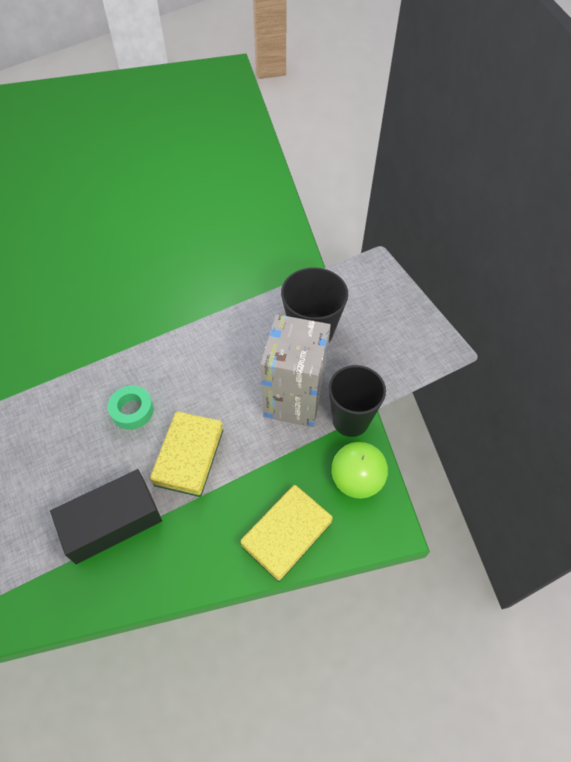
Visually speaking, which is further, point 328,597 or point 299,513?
point 328,597

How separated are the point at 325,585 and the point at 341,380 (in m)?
0.802

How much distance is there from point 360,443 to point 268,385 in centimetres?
13.0

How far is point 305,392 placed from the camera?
0.690 meters

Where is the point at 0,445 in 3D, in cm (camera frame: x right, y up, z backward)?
(-36.8, -8.3, -74.6)

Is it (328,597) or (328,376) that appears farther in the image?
(328,597)

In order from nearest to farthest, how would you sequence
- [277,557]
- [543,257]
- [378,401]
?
[277,557], [378,401], [543,257]

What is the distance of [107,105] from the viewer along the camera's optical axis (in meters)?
1.135

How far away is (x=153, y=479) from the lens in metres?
0.697

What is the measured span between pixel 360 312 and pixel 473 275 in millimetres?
407

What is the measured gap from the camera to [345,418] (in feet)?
2.304

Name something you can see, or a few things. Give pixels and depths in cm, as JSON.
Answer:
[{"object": "box", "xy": [294, 369], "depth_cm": 65.6}, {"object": "sponge", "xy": [187, 454], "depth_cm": 71.3}]

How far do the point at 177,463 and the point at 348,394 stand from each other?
0.235 m

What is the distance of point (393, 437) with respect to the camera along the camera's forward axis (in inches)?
61.88

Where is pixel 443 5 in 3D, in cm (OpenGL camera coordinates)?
(29.1, 69.2, -106.5)

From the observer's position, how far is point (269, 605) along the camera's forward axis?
4.406ft

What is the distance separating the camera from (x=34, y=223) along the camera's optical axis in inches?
37.85

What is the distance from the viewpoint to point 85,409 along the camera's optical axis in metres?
0.775
